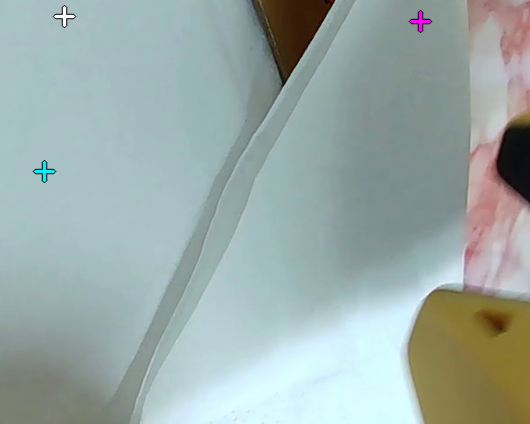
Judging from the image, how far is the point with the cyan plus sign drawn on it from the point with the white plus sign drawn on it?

19 mm

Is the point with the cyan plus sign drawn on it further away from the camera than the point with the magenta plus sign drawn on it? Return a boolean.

false

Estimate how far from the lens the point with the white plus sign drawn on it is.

67 mm

